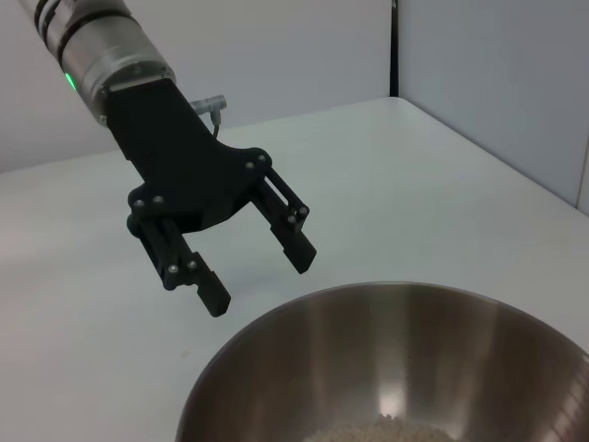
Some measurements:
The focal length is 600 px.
Estimate the distance between the camera and the bowl @ (415,357).
(1) 39.6 cm (2) 8.4 cm (3) 3.9 cm (4) 18.3 cm
Answer:
(1)
How far away does the rice @ (386,439) sit from the point where this was shot?
(1) 37.8 cm (2) 56.1 cm
Answer:
(1)
How much is the distance from the rice @ (386,439) to the spot at (316,328)?
(1) 5.6 cm (2) 8.1 cm
Answer:
(2)
